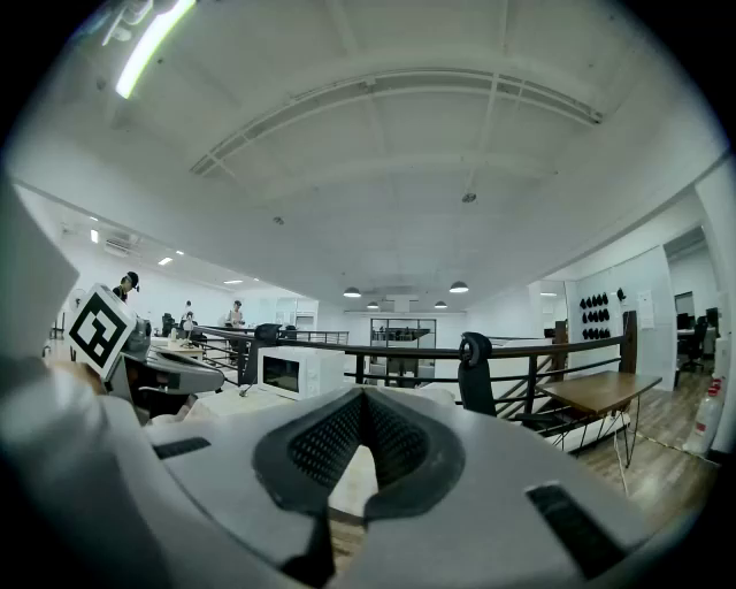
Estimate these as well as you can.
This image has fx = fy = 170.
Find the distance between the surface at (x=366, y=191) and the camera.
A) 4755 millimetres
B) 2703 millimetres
B
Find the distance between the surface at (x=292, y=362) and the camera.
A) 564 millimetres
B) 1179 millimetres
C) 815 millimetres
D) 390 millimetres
C
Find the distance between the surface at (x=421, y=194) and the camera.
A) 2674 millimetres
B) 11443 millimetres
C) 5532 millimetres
A
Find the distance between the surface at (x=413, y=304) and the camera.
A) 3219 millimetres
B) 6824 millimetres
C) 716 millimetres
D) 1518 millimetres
B
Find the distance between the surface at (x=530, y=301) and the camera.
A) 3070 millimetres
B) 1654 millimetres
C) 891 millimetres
A
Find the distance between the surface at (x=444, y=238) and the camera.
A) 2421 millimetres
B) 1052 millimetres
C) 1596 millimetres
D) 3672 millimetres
D
